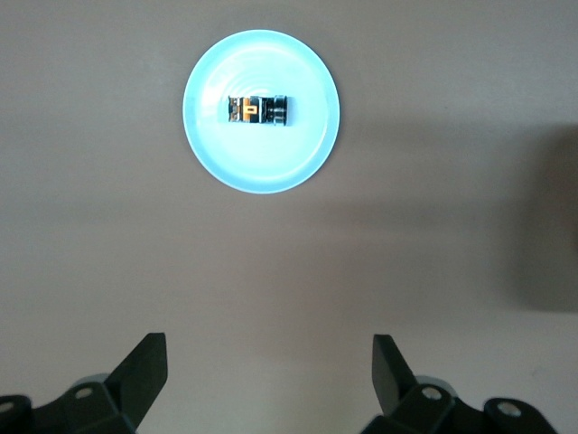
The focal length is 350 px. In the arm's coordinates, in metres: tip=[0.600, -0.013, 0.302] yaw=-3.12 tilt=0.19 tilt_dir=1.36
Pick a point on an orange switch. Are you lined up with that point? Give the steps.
Orange switch: at (257, 110)
Where the gripper would land: (293, 204)
Gap right in the picture ≈ -0.036 m
Gap up in the picture ≈ 0.118 m
Picture right, in the arm's axes = (cos(yaw), sin(yaw)) = (cos(-3.12), sin(-3.12)) = (-1.000, -0.022)
Picture up, in the arm's axes = (-sin(yaw), cos(yaw)) = (0.022, -1.000)
Move = gap right × picture right + gap up × picture up = -0.036 × (-1.000, -0.022) + 0.118 × (0.022, -1.000) = (0.039, -0.117) m
Goal = tip + move = (0.600, -0.013) + (0.039, -0.117) = (0.639, -0.130) m
Length of the move = √(0.039² + (-0.117)²) = 0.123 m
Lined up (within 0.02 m)? 0.123 ≥ 0.02, so no
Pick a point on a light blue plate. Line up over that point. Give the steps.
Light blue plate: at (298, 163)
Where the gripper would land: (293, 204)
Gap right in the picture ≈ 0.007 m
Gap up in the picture ≈ 0.056 m
Picture right, in the arm's axes = (cos(yaw), sin(yaw)) = (cos(-3.12), sin(-3.12)) = (-1.000, -0.022)
Picture up, in the arm's axes = (-sin(yaw), cos(yaw)) = (0.022, -1.000)
Move = gap right × picture right + gap up × picture up = 0.007 × (-1.000, -0.022) + 0.056 × (0.022, -1.000) = (-0.006, -0.056) m
Goal = tip + move = (0.600, -0.013) + (-0.006, -0.056) = (0.594, -0.069) m
Length of the move = √((-0.006)² + (-0.056)²) = 0.056 m
Lined up already (within 0.02 m)? 0.056 ≥ 0.02, so no
